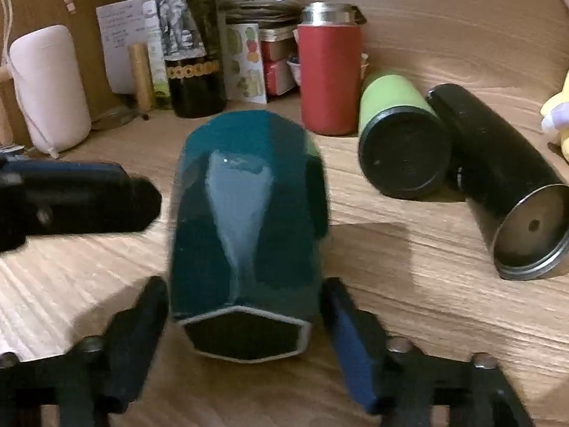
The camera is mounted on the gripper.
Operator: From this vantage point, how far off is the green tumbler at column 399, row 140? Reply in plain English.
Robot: Measured from the camera, the green tumbler at column 399, row 140 is 175 millimetres away.
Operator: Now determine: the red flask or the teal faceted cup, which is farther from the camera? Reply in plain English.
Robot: Comparing how far the red flask and the teal faceted cup are from the camera, the farther is the red flask.
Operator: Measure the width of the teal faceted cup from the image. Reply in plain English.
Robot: In reality, the teal faceted cup is 52 millimetres wide.
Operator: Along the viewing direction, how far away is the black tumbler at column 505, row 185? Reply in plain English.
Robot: The black tumbler at column 505, row 185 appears at a camera distance of 114 millimetres.
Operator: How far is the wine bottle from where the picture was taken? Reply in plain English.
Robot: The distance from the camera to the wine bottle is 303 millimetres.
